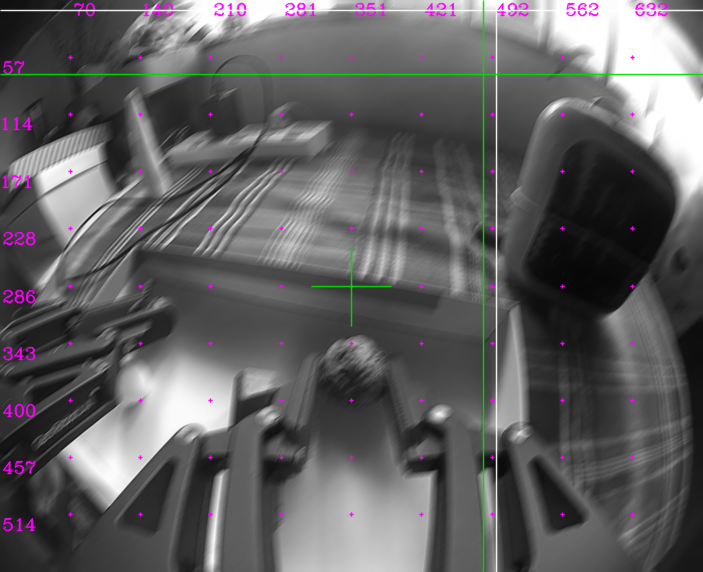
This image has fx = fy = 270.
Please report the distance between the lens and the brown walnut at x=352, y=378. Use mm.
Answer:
103mm
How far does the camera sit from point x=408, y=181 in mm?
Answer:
254mm
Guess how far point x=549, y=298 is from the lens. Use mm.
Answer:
154mm
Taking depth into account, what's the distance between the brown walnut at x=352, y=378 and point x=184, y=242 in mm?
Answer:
188mm
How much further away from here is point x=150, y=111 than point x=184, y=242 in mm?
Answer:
106mm
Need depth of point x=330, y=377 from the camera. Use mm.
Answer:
108mm
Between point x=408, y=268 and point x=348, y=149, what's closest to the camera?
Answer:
point x=408, y=268
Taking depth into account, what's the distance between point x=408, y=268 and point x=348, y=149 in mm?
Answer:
217mm
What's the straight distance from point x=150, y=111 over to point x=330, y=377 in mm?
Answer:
546mm
